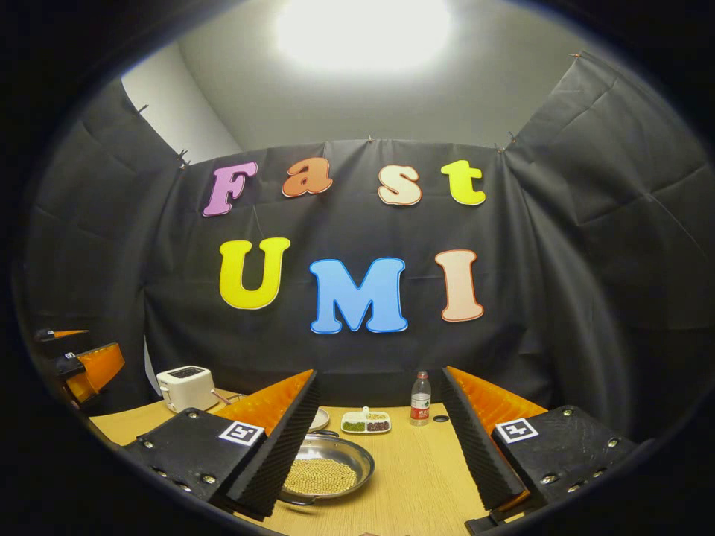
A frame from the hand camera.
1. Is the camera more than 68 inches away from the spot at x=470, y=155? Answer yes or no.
No.
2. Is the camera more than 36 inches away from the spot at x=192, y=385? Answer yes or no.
No.
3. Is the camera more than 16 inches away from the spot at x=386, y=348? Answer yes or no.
Yes.
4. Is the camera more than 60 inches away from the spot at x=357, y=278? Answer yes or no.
No.
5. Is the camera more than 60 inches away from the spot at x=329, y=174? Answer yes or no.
No.
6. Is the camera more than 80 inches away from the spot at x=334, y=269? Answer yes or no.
No.
